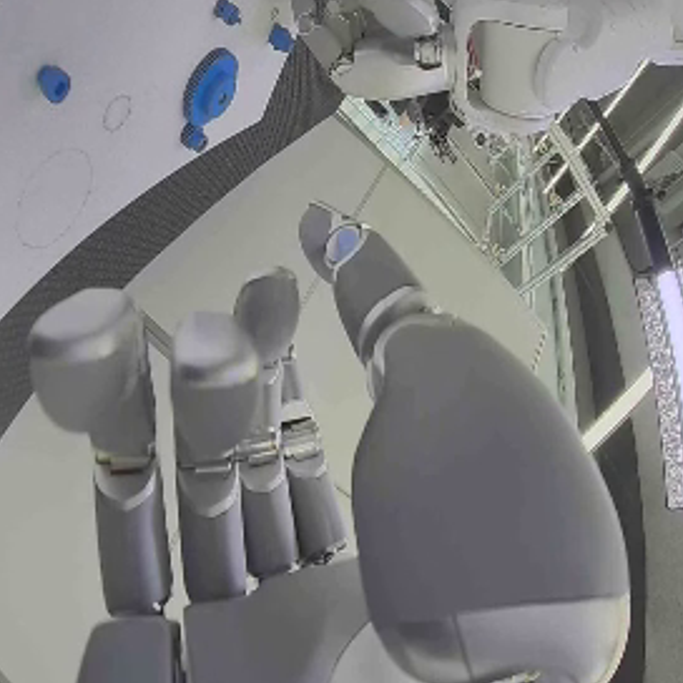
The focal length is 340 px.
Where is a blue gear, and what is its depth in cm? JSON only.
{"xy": [212, 86], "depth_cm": 24.2}
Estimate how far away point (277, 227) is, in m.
1.145
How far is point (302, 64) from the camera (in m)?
0.408
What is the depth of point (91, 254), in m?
0.251
